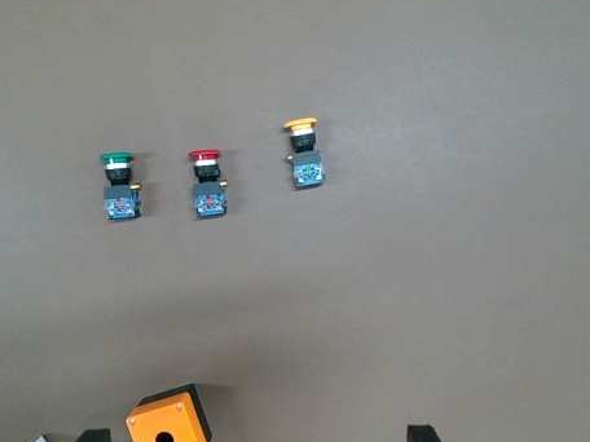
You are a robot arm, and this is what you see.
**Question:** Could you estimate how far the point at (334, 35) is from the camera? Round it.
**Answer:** Around 61 centimeters.

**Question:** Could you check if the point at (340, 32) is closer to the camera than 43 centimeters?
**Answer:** no

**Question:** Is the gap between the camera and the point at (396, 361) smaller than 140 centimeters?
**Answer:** yes

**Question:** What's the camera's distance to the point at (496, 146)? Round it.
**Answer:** I'd estimate 61 centimeters.

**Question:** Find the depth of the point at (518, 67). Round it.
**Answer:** It's roughly 61 centimeters from the lens.

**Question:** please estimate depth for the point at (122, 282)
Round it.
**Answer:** Depth: 62 centimeters.

